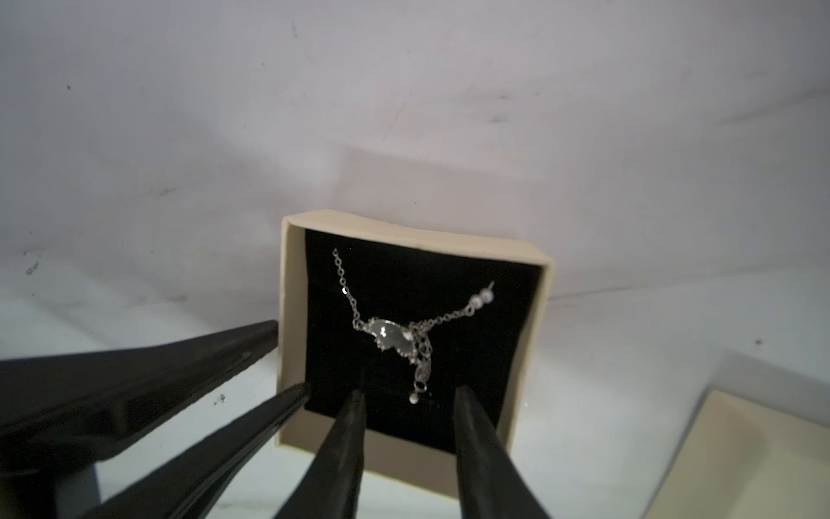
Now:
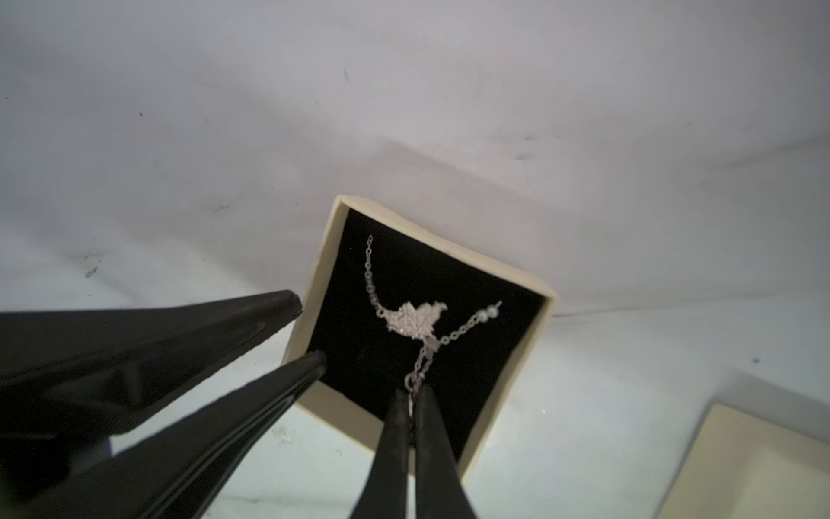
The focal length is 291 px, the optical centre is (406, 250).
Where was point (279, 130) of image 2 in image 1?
[221, 101]
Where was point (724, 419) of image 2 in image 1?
[722, 407]
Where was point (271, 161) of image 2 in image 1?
[215, 138]
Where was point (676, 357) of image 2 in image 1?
[670, 340]
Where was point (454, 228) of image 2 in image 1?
[422, 206]
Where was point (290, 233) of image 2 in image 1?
[241, 219]
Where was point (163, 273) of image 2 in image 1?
[107, 269]
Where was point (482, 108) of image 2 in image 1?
[449, 64]
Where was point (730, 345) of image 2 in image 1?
[730, 326]
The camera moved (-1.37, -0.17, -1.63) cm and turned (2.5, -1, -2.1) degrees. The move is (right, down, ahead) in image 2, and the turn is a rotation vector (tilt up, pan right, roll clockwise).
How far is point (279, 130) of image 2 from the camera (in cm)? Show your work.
In image 1: (221, 101)
Lens distortion: small, but non-square pixels can throw off triangulation
Depth ≈ 15.6 cm
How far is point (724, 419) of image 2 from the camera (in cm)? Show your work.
In image 1: (722, 407)
Lens distortion: small, but non-square pixels can throw off triangulation
Depth ≈ 12.1 cm
